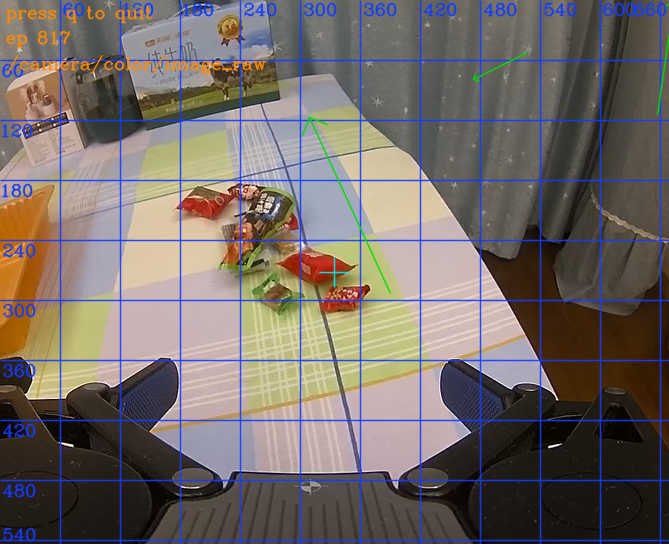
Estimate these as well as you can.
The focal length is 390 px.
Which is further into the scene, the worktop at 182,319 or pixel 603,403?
The worktop at 182,319.
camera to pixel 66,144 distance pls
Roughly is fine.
66 cm.
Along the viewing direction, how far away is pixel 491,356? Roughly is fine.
32 cm.
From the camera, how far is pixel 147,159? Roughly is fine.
61 cm.
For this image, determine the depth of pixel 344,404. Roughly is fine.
30 cm.
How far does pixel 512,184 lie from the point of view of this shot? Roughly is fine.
125 cm.
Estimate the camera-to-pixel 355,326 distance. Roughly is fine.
36 cm.
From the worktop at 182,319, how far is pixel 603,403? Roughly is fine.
36 cm.
